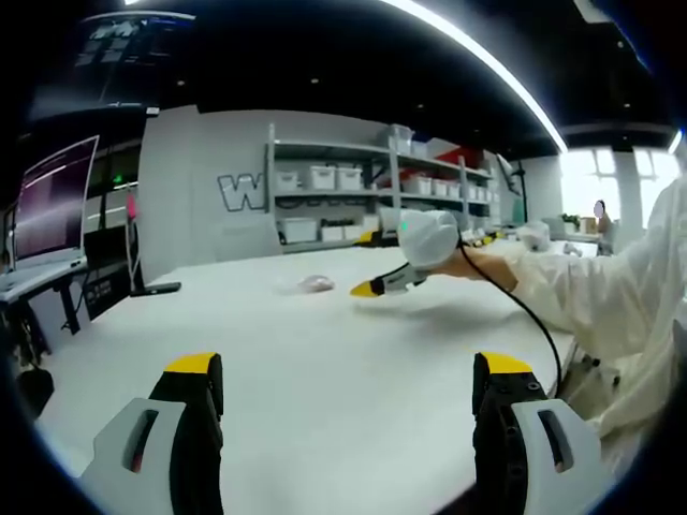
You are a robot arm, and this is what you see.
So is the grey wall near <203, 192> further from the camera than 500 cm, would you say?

No

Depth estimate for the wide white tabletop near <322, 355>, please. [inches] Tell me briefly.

The wide white tabletop near <322, 355> is at a depth of 9.4 in.

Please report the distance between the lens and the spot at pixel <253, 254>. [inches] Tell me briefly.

Relative to the camera, the spot at pixel <253, 254> sits at a depth of 53.8 in.

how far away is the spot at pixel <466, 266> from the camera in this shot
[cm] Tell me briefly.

The distance between the lens and the spot at pixel <466, 266> is 28.3 cm.

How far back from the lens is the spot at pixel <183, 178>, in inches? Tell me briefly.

The spot at pixel <183, 178> appears at a camera distance of 83.2 in.

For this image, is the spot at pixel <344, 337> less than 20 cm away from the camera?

No

